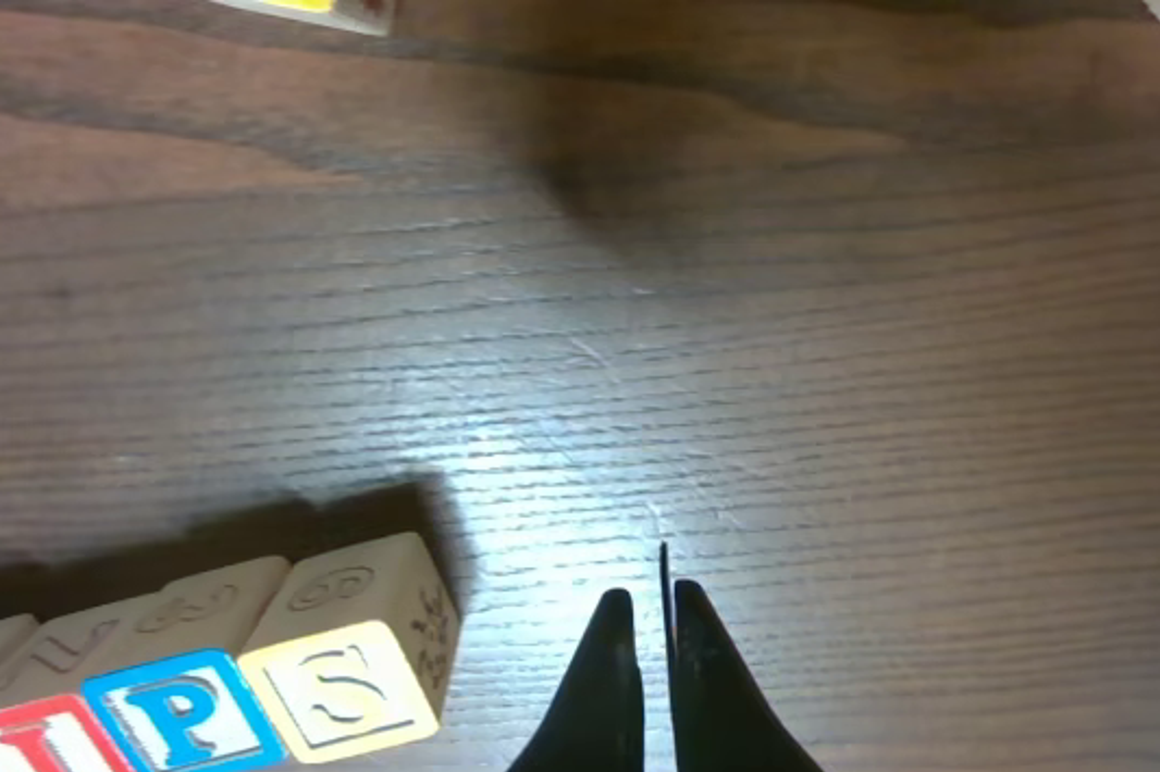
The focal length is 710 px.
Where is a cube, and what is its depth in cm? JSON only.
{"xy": [349, 651], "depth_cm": 13.1}
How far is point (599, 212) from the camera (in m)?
0.134
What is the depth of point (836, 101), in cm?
13.0
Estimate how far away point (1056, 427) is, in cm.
15.8
